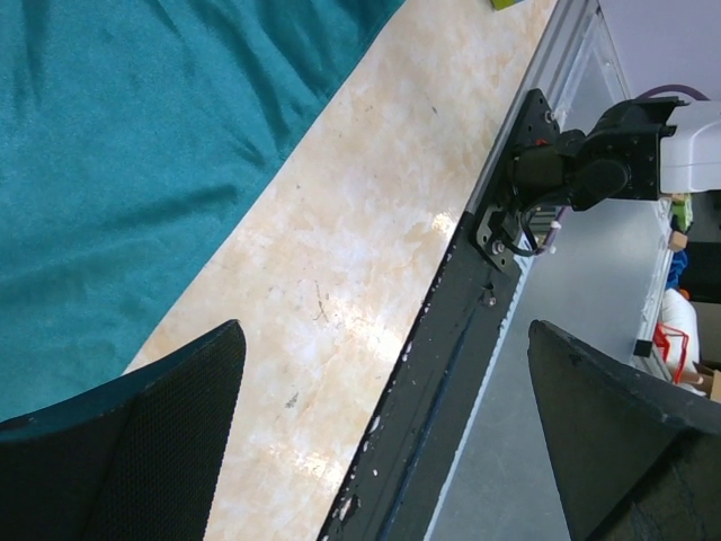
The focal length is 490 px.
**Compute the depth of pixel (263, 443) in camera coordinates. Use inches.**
12.5 inches

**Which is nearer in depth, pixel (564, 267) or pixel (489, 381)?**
pixel (489, 381)

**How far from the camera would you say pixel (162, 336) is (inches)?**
10.6 inches

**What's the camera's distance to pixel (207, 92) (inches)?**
10.9 inches

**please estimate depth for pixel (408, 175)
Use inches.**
15.5 inches

